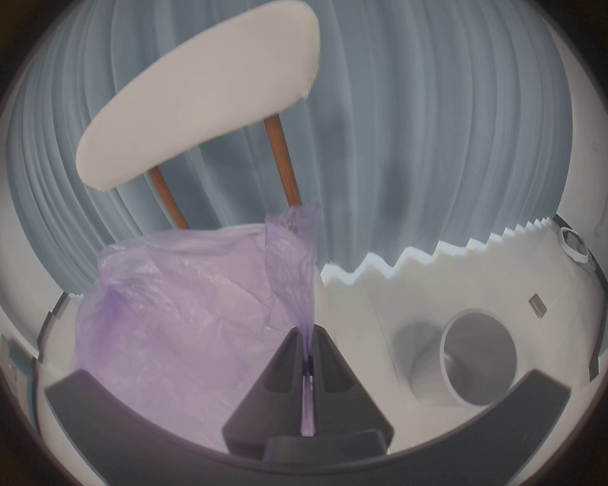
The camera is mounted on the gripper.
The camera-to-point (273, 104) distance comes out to 6.6 inches.
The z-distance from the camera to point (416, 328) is 18.3 inches.
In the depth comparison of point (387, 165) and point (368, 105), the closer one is point (368, 105).
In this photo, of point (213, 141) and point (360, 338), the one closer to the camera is point (213, 141).
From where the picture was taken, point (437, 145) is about 15.6 inches away.
